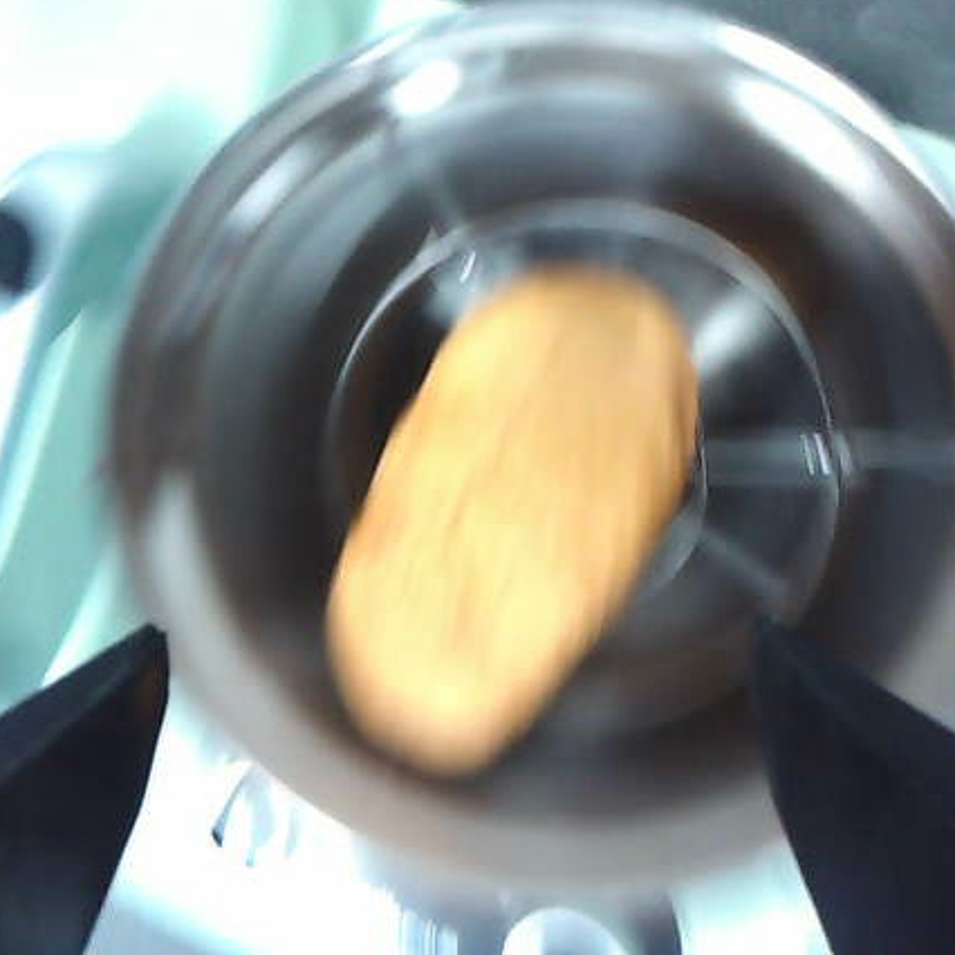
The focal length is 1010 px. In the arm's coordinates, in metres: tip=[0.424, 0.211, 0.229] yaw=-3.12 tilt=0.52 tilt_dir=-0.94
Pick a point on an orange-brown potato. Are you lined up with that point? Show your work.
Orange-brown potato: pixel (532, 471)
Going straight down, the gripper lands at: (554, 601)
Error right in the image ~ -0.004 m
Error up in the image ~ 0.022 m
Image right, in the arm's axes = (cos(yaw), sin(yaw)) = (cos(-3.12), sin(-3.12)) = (-1.000, -0.022)
Image up, in the arm's axes = (-sin(yaw), cos(yaw)) = (0.022, -1.000)
Move = error right * image right + error up * image up = -0.004 * (-1.000, -0.022) + 0.022 * (0.022, -1.000) = (0.004, -0.022) m
Target = tip + move = (0.424, 0.211) + (0.004, -0.022) = (0.428, 0.189) m
Distance to move = sqrt(0.004**2 + (-0.022)**2) = 0.022 m
Lined up (within 0.02 m)? 0.022 >= 0.02, so no
